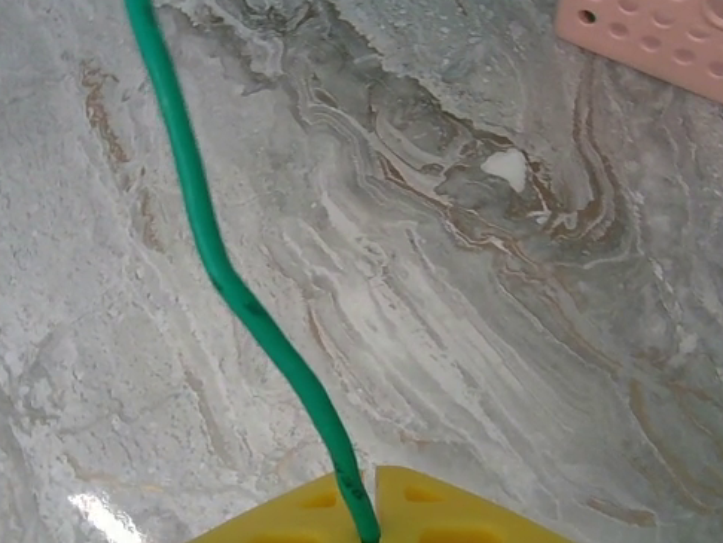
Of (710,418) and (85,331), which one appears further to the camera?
(85,331)

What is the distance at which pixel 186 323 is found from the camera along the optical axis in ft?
0.839

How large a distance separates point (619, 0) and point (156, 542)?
0.941 ft

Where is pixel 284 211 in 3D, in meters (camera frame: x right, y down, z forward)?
(-0.035, -0.027, 0.268)

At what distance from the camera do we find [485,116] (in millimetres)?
272

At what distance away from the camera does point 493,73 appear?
0.915 feet

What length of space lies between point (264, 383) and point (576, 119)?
183 millimetres

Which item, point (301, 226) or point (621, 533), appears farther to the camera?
point (301, 226)

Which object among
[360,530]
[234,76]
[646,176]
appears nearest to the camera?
[360,530]

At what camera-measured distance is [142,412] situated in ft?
0.804

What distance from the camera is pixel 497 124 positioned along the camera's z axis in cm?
27.0

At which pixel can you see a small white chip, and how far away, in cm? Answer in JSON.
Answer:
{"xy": [503, 167], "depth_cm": 26.2}

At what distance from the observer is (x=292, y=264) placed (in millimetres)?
259

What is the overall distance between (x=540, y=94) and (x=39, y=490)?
0.923 feet

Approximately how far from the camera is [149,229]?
0.273 m

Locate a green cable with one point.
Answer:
(206, 237)

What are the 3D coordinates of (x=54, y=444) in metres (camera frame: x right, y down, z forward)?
(-0.131, 0.074, 0.245)

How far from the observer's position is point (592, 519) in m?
0.212

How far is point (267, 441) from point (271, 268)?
74mm
